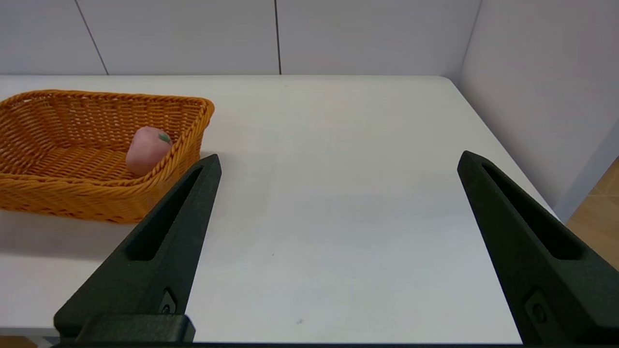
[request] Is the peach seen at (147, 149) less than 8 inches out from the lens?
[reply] Nope
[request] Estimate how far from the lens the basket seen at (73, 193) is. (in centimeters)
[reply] 28.8
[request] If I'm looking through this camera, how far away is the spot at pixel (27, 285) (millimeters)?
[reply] 269
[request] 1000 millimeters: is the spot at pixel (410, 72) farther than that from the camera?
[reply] Nope
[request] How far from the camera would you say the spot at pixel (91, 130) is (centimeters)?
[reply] 43.2
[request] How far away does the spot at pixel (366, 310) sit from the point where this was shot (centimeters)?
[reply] 25.7
